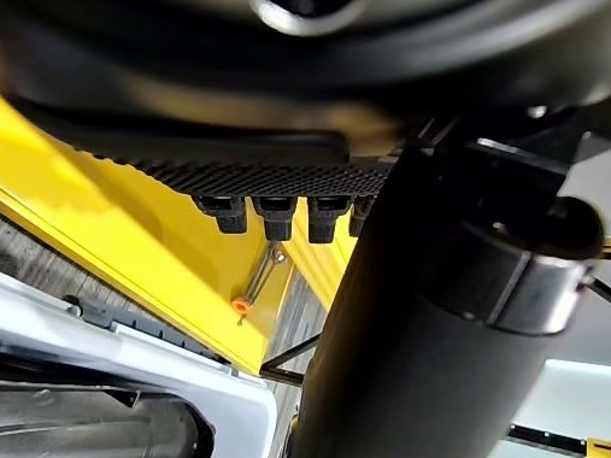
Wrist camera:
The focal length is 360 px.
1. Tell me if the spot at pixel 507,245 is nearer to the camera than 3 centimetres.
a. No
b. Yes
a. No
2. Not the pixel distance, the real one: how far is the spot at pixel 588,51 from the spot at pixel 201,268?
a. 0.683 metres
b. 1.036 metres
a. 0.683 metres
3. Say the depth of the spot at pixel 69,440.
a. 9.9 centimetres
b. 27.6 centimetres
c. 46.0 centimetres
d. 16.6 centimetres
b. 27.6 centimetres
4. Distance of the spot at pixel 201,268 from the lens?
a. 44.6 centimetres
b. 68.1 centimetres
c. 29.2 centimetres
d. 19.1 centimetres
b. 68.1 centimetres
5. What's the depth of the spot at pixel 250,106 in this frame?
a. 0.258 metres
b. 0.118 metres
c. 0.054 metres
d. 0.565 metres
c. 0.054 metres
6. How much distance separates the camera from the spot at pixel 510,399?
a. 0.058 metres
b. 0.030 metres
a. 0.058 metres
